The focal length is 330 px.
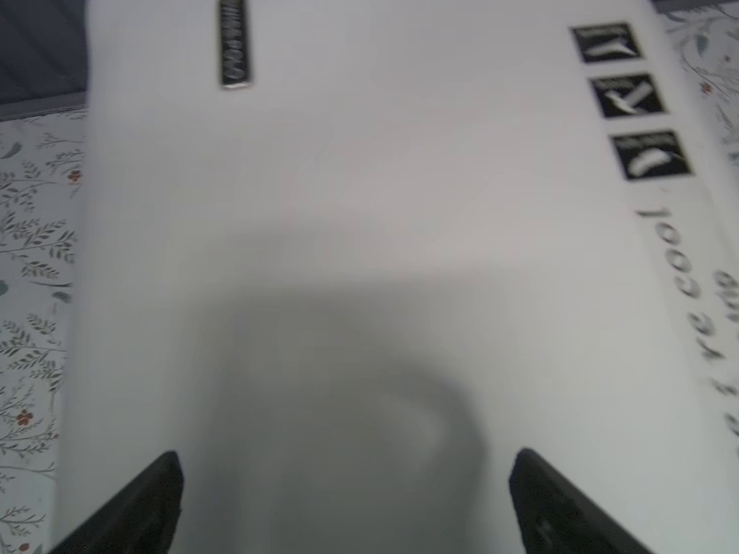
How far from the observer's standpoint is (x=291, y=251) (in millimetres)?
126

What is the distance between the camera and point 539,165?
13.8 centimetres

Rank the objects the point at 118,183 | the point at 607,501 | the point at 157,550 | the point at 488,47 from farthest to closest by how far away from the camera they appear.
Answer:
the point at 488,47, the point at 118,183, the point at 607,501, the point at 157,550

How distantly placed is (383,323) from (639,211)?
0.106 meters

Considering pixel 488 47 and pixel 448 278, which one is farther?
pixel 488 47

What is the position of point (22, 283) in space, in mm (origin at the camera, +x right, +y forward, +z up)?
(-373, 333, -6)

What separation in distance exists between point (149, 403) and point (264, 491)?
1.97 inches

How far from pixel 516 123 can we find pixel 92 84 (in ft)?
0.625

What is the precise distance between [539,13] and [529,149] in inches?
2.78

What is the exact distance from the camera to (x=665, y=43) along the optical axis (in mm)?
160

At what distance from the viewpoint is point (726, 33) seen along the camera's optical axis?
448 millimetres

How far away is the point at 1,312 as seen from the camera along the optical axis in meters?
0.324

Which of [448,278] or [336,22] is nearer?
[448,278]

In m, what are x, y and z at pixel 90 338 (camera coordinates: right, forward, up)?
(-0.105, 0.118, -0.021)

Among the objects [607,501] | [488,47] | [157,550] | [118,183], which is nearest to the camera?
[157,550]

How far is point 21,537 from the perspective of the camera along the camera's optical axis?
0.895ft

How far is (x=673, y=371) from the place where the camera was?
0.119m

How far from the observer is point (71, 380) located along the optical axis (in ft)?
0.378

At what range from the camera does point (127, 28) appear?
0.155 metres

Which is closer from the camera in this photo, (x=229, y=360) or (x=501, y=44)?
(x=229, y=360)

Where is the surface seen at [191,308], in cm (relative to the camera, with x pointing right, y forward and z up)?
(-6.7, 12.1, -1.1)

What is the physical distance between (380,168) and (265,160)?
4.8 centimetres

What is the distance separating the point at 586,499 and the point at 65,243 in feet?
1.565
